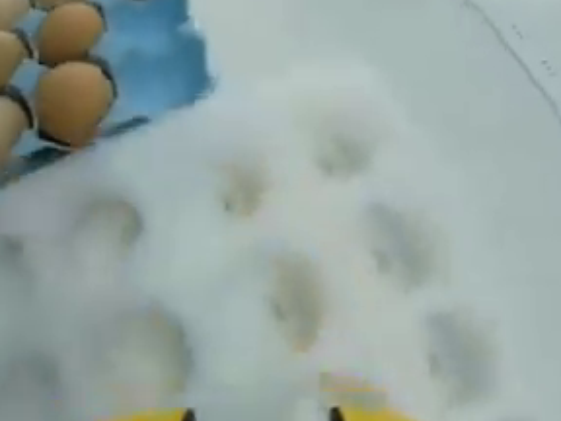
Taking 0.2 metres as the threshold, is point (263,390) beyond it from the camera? No.
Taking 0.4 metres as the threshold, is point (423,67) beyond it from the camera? No.
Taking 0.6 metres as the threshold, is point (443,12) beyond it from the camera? No.
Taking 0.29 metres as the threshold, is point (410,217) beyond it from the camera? No.
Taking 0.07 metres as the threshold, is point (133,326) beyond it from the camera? Yes.
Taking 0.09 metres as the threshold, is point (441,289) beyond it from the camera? Yes.
